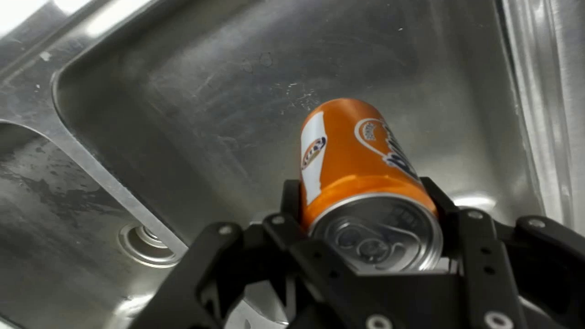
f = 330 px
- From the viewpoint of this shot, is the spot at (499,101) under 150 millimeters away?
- No.
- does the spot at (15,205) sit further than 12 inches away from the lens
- Yes.
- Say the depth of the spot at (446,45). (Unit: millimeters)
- 351 millimeters.
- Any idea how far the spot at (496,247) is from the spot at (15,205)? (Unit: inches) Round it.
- 27 inches.
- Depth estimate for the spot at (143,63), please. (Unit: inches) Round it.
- 15 inches.
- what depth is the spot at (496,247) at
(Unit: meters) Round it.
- 0.09 meters.
